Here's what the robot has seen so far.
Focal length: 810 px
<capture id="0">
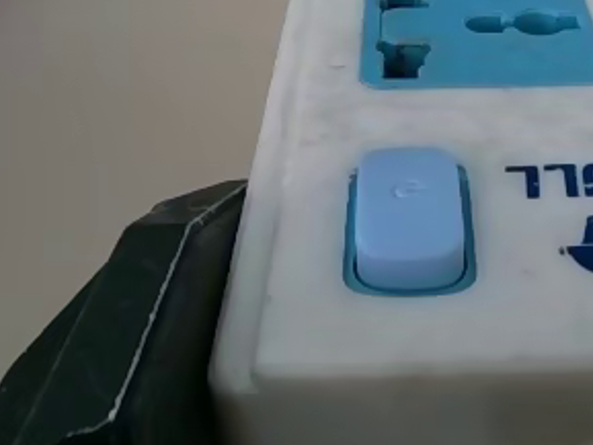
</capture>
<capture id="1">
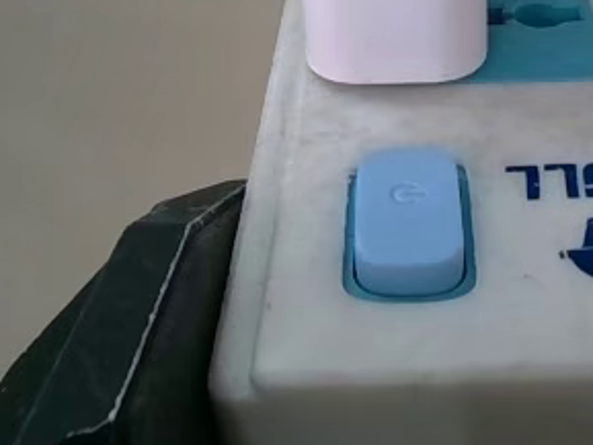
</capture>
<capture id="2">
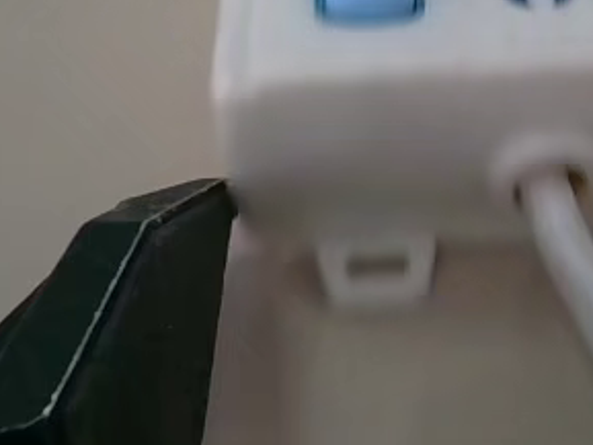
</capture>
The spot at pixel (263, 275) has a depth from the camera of 12.2 cm.
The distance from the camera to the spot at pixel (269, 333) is 11.7 cm.
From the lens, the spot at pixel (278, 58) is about 9.2 cm away.
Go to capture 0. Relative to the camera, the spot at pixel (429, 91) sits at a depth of 9.9 cm.
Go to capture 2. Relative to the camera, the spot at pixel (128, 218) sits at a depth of 8.4 cm.
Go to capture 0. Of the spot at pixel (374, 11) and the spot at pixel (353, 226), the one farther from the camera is the spot at pixel (374, 11).
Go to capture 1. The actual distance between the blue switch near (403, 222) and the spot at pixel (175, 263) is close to 2.2 cm.
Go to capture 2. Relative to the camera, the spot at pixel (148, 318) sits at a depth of 7.4 cm.
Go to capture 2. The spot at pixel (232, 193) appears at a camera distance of 10.4 cm.
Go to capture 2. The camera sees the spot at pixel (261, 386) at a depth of 11.3 cm.
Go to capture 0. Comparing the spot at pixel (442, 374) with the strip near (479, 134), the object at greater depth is the strip near (479, 134).
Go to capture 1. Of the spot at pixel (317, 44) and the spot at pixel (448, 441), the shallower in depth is the spot at pixel (448, 441).
